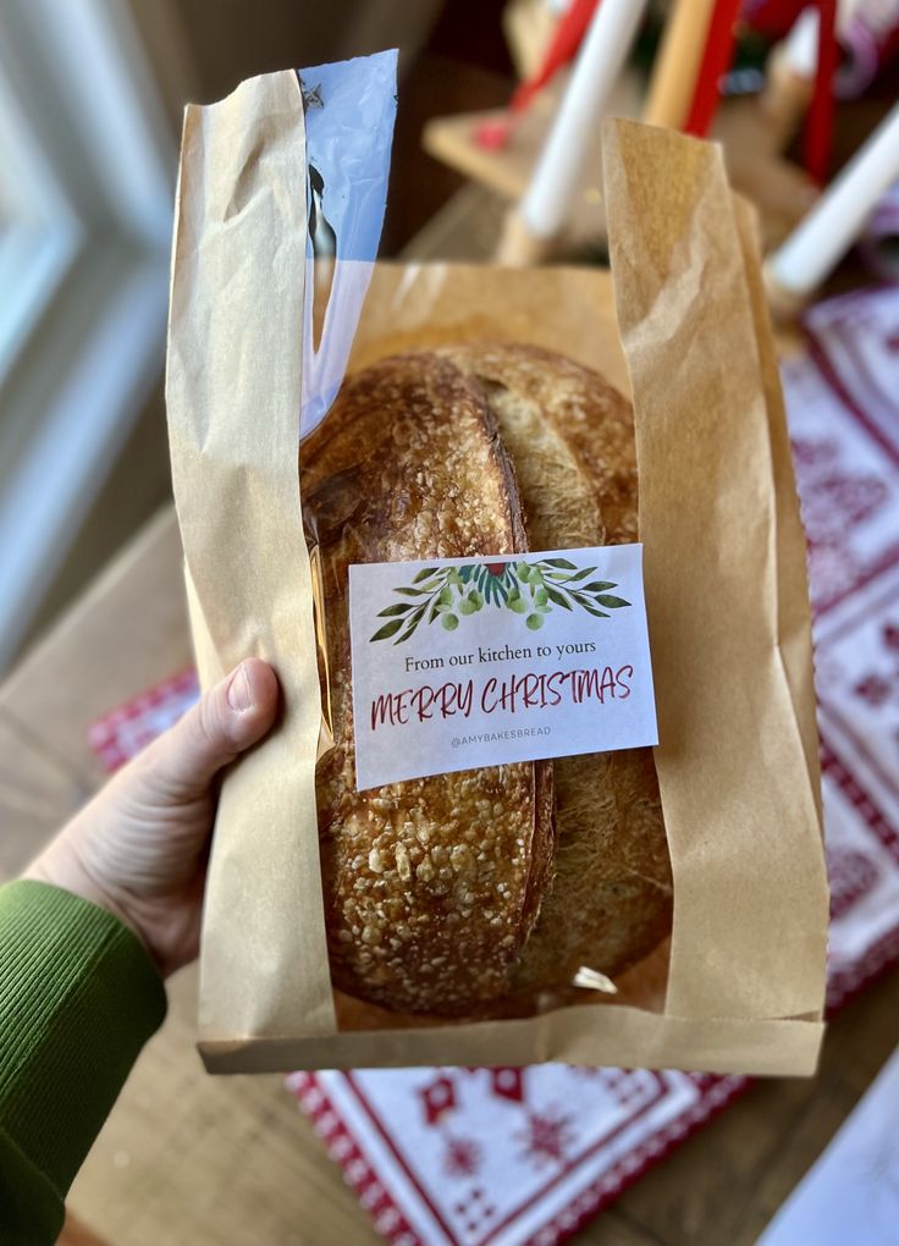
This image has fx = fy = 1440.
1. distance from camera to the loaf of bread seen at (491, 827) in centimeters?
47.0cm
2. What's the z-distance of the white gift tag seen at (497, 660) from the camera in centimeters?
45.8cm
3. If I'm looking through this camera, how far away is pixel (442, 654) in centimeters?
45.6cm
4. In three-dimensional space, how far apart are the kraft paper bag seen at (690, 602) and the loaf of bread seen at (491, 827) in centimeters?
10.0cm
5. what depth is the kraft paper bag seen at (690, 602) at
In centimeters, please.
48.0cm
